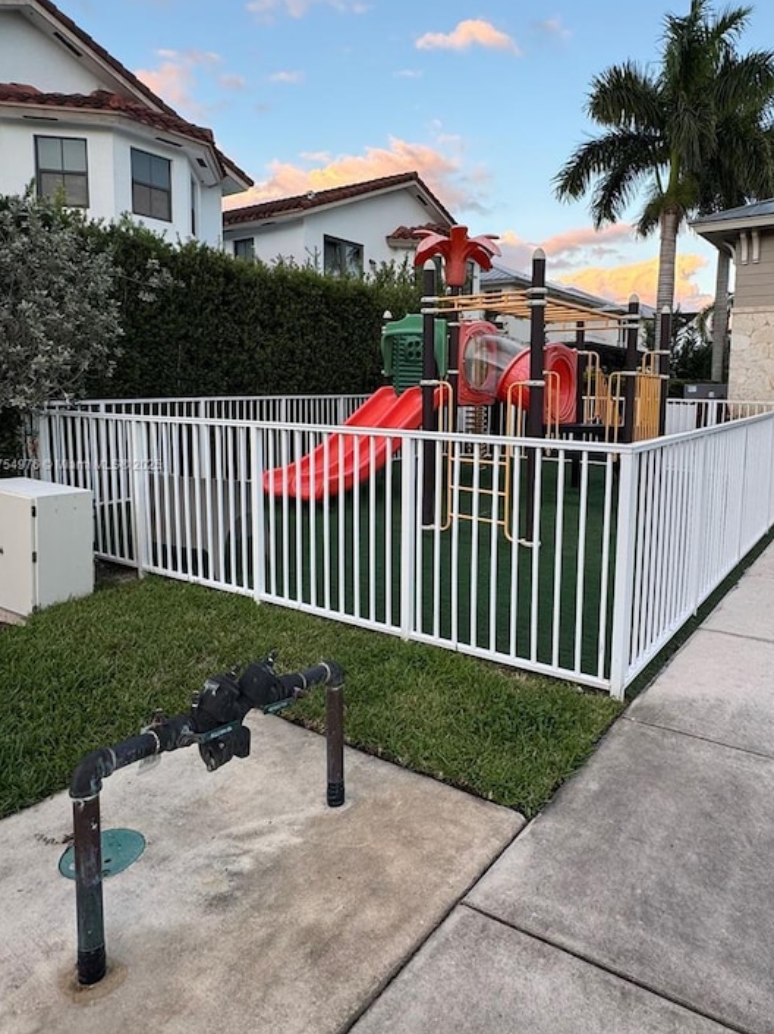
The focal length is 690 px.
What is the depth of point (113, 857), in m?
2.223
